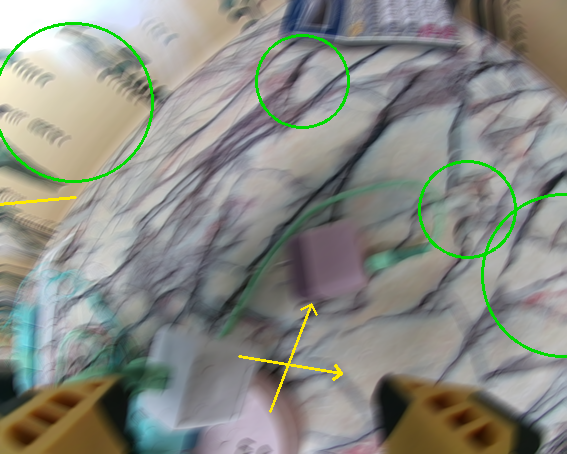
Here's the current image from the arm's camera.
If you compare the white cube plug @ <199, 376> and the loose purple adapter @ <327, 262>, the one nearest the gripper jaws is the white cube plug.
